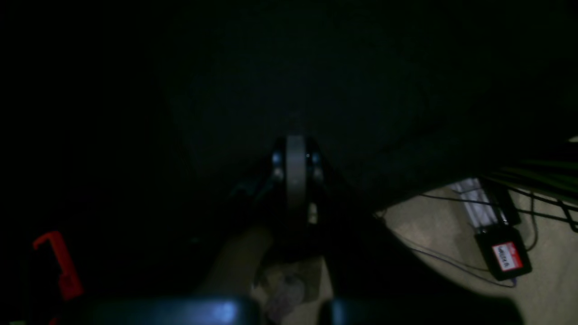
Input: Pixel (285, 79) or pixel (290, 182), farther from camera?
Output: pixel (285, 79)
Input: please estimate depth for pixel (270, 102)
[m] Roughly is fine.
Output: 0.15
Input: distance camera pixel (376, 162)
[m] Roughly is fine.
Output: 0.14
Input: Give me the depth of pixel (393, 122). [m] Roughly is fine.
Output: 0.14
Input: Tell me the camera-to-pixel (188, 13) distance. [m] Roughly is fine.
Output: 0.16
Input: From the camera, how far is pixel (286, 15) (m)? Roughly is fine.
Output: 0.14
